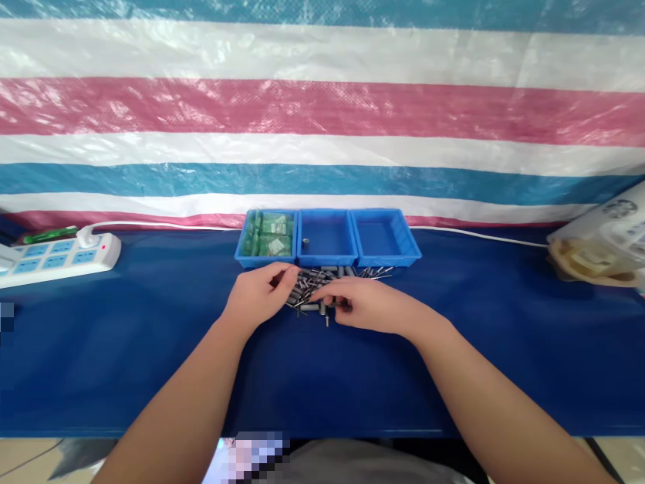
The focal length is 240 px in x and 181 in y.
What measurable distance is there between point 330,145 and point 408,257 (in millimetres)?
252

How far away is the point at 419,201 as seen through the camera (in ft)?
1.573

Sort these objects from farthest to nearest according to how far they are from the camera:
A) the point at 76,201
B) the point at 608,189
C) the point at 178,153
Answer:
the point at 608,189 > the point at 76,201 > the point at 178,153

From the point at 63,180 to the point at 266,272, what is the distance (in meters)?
0.394

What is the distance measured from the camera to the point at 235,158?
363 millimetres

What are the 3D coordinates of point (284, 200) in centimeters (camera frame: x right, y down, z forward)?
(-7.3, -10.3, 45.2)

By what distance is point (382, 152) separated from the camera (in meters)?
0.378

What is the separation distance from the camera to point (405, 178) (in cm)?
42.1

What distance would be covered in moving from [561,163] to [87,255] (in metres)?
0.766

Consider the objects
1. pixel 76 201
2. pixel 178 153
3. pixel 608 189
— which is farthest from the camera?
pixel 608 189

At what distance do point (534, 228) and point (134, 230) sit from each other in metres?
0.824

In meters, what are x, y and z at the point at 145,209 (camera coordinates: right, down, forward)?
(-0.327, -0.080, 0.424)

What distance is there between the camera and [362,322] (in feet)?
0.983

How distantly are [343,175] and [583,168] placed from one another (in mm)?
347

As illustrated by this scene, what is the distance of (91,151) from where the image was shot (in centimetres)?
31.8

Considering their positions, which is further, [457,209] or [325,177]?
[457,209]

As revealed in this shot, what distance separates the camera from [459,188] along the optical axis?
0.436 meters

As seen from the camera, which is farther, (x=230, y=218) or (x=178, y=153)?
(x=230, y=218)

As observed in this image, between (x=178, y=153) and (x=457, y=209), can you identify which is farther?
(x=457, y=209)

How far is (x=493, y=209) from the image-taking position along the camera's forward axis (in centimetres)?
47.4

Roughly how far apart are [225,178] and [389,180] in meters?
0.273

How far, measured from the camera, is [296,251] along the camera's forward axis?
1.281 feet

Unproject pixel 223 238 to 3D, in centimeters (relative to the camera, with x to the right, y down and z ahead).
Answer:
(-20.9, -0.9, 49.4)
